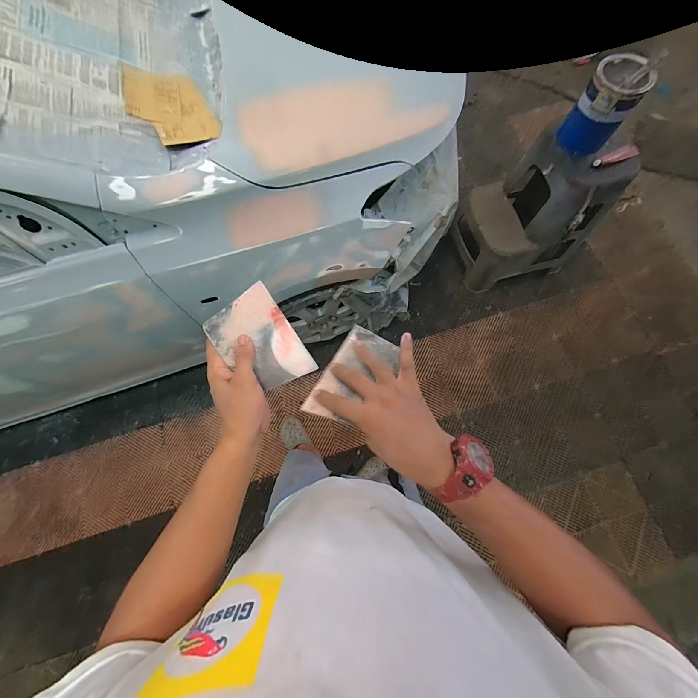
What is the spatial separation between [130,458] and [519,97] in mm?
3051

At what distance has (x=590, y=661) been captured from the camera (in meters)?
0.247

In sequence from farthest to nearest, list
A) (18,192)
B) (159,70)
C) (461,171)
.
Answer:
(461,171) → (159,70) → (18,192)

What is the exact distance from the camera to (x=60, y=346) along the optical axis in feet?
2.795

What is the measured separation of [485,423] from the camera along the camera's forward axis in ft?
4.711

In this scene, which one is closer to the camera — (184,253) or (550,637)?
(550,637)

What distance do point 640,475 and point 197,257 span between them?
1.876 metres

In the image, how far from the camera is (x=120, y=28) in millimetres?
740

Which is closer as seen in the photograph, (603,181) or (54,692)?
(54,692)

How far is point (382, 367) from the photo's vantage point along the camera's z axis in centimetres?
37.2

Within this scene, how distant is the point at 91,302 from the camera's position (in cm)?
76.4

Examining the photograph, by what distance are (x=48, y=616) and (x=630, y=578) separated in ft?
8.097

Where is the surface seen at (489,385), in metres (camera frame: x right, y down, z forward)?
(0.701, 0.184, 1.501)

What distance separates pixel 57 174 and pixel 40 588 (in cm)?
179.7

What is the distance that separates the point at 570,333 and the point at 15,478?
281.8 cm

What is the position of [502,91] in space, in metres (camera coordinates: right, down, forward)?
(0.983, -1.647, 1.930)

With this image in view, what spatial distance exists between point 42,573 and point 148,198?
5.922ft

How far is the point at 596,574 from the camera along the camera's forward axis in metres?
0.291

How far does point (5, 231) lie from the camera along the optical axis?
62.4 centimetres

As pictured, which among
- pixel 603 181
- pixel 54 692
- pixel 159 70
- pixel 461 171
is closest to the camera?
pixel 54 692

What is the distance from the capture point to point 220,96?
0.771 metres

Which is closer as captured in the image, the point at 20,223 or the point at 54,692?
the point at 54,692

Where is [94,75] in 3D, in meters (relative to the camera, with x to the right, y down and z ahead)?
(-0.561, -0.603, 0.665)
